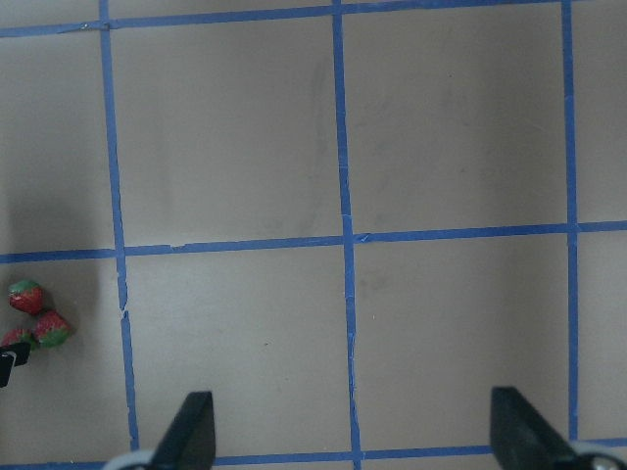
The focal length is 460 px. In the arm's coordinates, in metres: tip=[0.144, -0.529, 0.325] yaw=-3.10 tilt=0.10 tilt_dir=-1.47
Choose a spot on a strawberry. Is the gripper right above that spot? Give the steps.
Strawberry: pixel (24, 293)
Spot straight below the gripper: (332, 290)
Error right in the picture: about -0.315 m
Error up in the picture: about 0.006 m
Picture right, in the arm's axes = (cos(yaw), sin(yaw)) = (cos(-3.10), sin(-3.10)) = (-0.999, -0.042)
Picture up, in the arm's axes = (-sin(yaw), cos(yaw)) = (0.042, -0.999)
Move = error right * picture right + error up * picture up = -0.315 * (-0.999, -0.042) + 0.006 * (0.042, -0.999) = (0.315, 0.007) m
New position = tip + move = (0.144, -0.529) + (0.315, 0.007) = (0.459, -0.522) m
Length of the move = sqrt(0.315^2 + 0.007^2) = 0.315 m
Lined up (within 0.02 m)? 0.315 >= 0.02, so no
